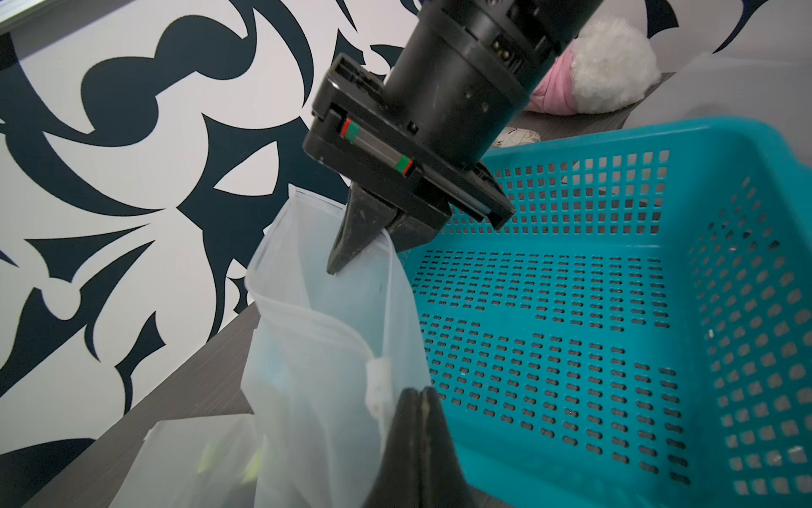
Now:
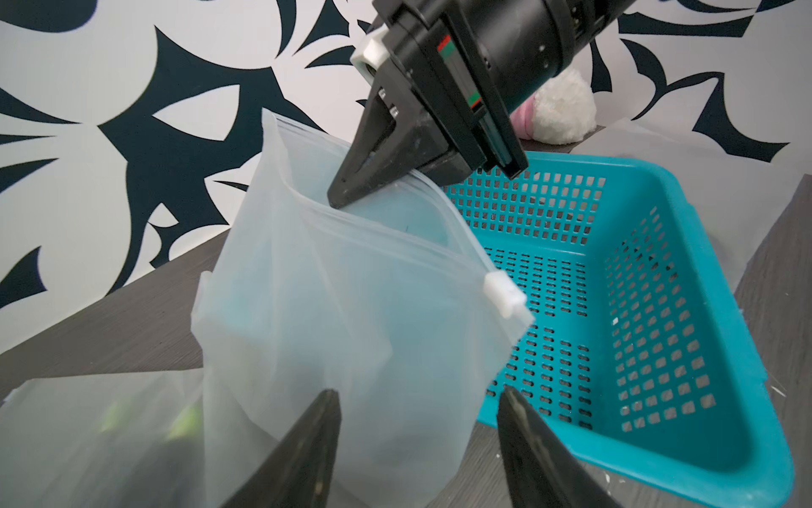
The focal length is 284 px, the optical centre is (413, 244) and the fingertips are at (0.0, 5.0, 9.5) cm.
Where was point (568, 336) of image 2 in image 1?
[644, 357]
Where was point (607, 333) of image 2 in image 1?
[699, 348]
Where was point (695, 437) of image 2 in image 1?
out of view
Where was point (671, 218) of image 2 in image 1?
[771, 186]
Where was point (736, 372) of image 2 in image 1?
out of view
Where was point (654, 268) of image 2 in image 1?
[752, 249]
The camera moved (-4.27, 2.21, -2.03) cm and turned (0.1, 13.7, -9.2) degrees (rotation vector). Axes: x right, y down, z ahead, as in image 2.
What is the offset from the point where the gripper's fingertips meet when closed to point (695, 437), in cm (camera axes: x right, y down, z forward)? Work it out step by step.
In image 1: out of view, so can't triangulate
Estimated depth ~ 15.6 cm
Right of the camera ~ 15.5 cm
Down from the camera ~ 10.0 cm
Offset = (right, down, depth) - fingertips = (15.5, 10.0, 15.6) - (0.0, 5.0, 9.5) = (15.5, 5.0, 6.1) cm
Between the fingers? no
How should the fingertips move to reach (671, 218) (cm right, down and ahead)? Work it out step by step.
In image 1: (771, 186)
Lens distortion: small
With the camera's turn undone = (771, 186) rotated by (-0.1, -13.7, 9.2) degrees = (637, 240)
Disparity in x = 637 - 671 = -34 px
Pixels from centre = 637 - 413 = 224 px
Depth = (focal length * move right - pixels from centre * move ahead) / disparity = (284 * (-4.27) - 224 * (-2.03)) / (-34) = (-1212.68 - (-454.72)) / (-34) = -757.96 / (-34) = 22.3 cm
Right of the camera = (x - centre x) * depth / focal length = (671 - 413) * 22.3 / 284 = 20.3 cm
Down from the camera = (y - centre y) * depth / focal length = (218 - 244) * 22.3 / 284 = -2.0 cm
Offset = (right, down, depth) - fingertips = (20.3, -2.0, 22.3) - (0.0, 5.0, 9.5) = (20.3, -7.0, 12.8) cm
Between the fingers? no
